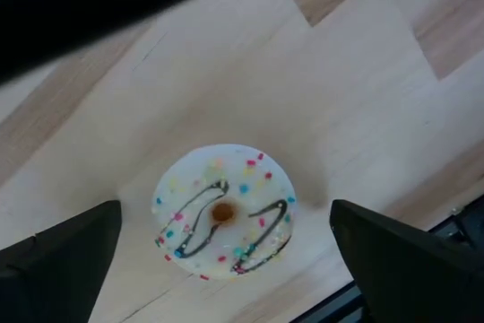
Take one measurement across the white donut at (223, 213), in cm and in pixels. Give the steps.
True span ≈ 4.6 cm
Edges: (221, 144), (228, 278)
Span in the image = sqrt((228 - 221)^2 + (278 - 144)^2) = 134 px
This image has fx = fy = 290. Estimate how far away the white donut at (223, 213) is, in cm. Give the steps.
Depth = focal length * true span / span in the image = 290 * 4.6 / 134 = 10.0 cm
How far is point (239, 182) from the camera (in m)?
0.094
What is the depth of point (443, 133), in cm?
10.6
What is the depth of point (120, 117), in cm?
9.7
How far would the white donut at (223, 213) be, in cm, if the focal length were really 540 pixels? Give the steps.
Depth = focal length * true span / span in the image = 540 * 4.6 / 134 = 18.5 cm
